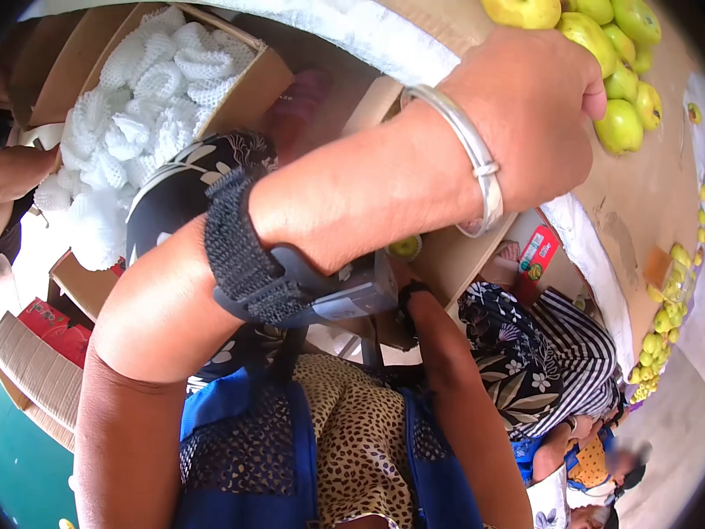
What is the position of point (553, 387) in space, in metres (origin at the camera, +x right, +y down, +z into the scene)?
(0.291, 0.172, 0.277)

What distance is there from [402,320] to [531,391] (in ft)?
0.881

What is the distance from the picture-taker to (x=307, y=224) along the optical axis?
71mm

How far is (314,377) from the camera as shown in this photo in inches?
11.67

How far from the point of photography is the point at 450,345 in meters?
0.320

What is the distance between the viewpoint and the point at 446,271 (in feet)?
1.602

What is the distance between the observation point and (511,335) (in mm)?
365

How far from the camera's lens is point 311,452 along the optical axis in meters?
0.152

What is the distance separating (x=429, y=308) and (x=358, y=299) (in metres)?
0.291

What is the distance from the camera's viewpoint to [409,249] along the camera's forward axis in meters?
0.598

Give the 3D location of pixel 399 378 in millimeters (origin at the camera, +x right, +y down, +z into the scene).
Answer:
(73, 172, 382)

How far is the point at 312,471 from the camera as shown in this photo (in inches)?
5.63

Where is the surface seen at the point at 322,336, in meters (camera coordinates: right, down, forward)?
(-0.086, 0.210, 0.769)

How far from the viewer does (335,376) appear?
0.310m
